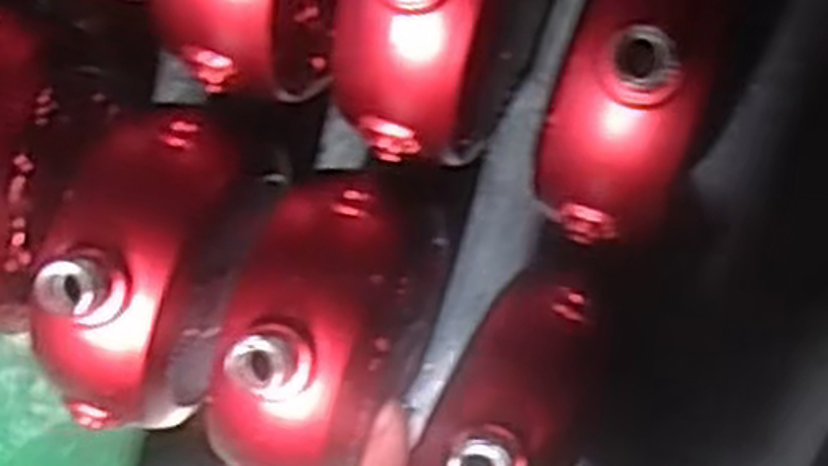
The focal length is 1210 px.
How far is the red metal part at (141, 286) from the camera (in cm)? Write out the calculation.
Edges: (206, 105), (82, 426)
Actual span ≈ 14.1 cm
Span in pixels = √((206 − 82)² + (426 − 105)²) = 344 px
Distance = focal length × actual span ÷ span in pixels = 1210 × 14.1 ÷ 344 = 49.6 cm
